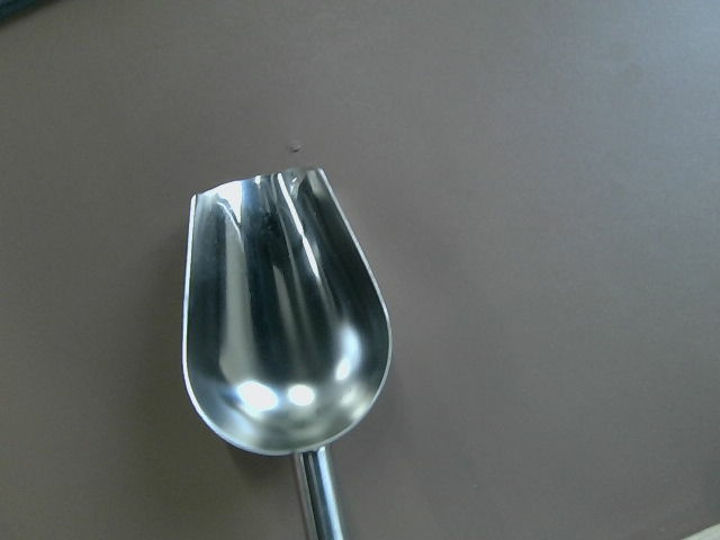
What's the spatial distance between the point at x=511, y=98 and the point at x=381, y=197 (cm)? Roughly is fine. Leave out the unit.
9
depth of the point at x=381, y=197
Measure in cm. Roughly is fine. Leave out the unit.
29
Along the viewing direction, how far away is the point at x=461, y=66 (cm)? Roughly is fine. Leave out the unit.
29
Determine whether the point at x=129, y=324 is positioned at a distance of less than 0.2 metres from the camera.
No
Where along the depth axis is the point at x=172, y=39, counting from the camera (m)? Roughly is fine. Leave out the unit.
0.30
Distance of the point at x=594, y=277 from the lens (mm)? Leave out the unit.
276
